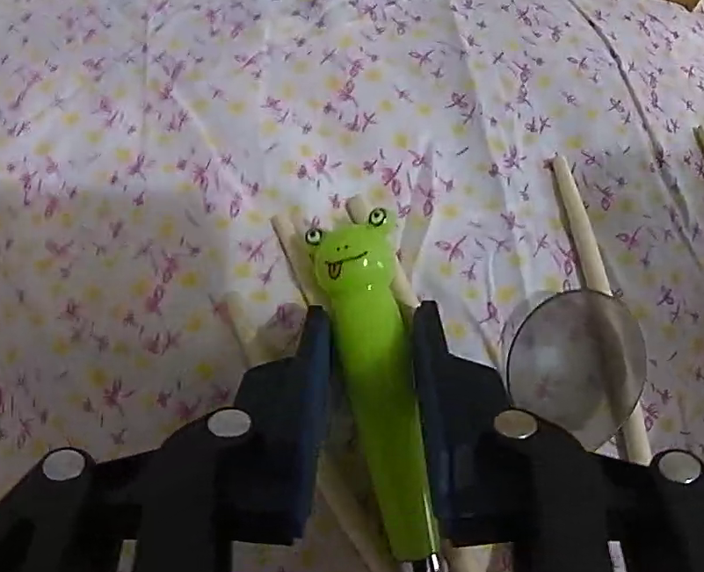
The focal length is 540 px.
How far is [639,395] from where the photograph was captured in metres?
0.129

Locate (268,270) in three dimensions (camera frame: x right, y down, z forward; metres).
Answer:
(-0.021, -0.004, 0.139)

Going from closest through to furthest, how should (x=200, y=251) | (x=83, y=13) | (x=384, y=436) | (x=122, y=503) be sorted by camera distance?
(x=122, y=503) → (x=384, y=436) → (x=200, y=251) → (x=83, y=13)

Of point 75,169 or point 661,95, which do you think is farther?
point 661,95

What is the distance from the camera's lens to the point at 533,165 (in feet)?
0.503

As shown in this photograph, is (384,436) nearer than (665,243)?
Yes

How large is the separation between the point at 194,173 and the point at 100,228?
0.031 m

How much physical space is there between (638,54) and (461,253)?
0.370 ft

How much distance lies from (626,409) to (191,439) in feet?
0.353

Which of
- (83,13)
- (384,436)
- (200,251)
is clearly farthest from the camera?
(83,13)

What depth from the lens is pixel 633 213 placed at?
148 mm

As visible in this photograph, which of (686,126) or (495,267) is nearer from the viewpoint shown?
(495,267)

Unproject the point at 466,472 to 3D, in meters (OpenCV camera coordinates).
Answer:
(0.016, 0.027, 0.075)

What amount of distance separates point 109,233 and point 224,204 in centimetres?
3.4

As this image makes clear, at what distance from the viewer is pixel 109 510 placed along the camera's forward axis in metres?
0.068

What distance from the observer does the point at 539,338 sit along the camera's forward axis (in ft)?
0.432

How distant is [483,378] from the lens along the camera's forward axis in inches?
3.69

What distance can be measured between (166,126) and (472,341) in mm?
106

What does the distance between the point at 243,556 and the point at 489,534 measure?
0.072 m

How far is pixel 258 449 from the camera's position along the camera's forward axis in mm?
79

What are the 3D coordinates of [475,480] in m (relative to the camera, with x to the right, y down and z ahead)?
(0.017, 0.028, 0.073)

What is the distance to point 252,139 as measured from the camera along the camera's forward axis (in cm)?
15.0

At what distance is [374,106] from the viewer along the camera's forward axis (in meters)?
0.156
